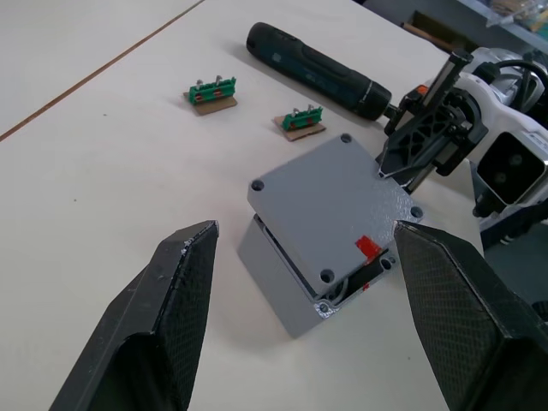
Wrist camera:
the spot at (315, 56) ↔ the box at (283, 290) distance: 0.266 metres.
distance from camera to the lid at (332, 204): 0.186 metres.
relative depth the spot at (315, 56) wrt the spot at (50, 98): 0.105 metres.
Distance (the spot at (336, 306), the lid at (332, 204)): 0.055 metres.
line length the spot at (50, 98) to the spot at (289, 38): 0.235 metres.
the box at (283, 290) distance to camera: 0.196 metres.
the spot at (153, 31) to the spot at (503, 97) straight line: 0.335 metres.
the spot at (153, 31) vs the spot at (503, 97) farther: The spot at (153, 31).
